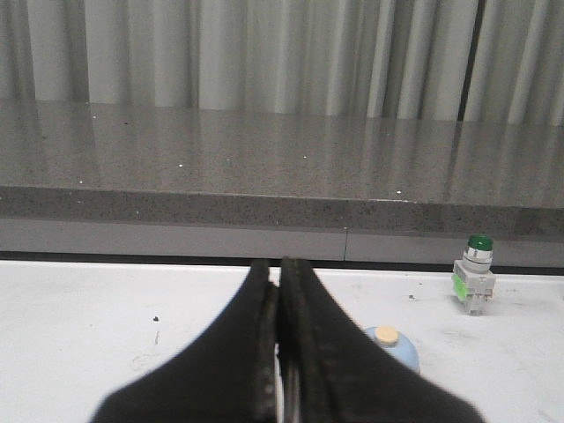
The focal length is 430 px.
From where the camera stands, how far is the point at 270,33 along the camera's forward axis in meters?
1.059

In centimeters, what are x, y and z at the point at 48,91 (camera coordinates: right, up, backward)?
(-58.0, 24.9, -107.7)

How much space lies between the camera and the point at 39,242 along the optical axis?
53.7cm

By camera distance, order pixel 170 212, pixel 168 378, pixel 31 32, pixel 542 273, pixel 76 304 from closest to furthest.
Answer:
1. pixel 168 378
2. pixel 76 304
3. pixel 170 212
4. pixel 542 273
5. pixel 31 32

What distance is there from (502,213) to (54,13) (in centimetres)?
104.5

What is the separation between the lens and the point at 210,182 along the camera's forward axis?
55.3cm

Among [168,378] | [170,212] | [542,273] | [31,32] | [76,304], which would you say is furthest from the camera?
[31,32]

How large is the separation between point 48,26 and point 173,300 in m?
0.869

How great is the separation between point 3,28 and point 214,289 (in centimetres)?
93.0

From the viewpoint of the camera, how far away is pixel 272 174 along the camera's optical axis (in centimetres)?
59.9

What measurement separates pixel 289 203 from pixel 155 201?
160 millimetres

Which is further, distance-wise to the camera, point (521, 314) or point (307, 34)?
point (307, 34)

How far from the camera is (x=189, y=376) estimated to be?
2.55 inches

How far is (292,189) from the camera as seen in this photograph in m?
0.539

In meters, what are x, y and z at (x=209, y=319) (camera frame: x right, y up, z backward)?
(-0.075, -0.130, -0.441)

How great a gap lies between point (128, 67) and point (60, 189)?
0.670 metres

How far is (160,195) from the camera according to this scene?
512mm

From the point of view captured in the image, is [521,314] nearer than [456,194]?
Yes

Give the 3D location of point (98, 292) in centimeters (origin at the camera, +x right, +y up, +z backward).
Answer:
(-20.2, -11.0, -47.7)

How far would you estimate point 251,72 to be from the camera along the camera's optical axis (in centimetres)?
111.4

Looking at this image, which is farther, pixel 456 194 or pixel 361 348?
pixel 456 194

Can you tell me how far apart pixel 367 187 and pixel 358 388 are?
51.2 cm

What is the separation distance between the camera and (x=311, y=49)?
1.089 m
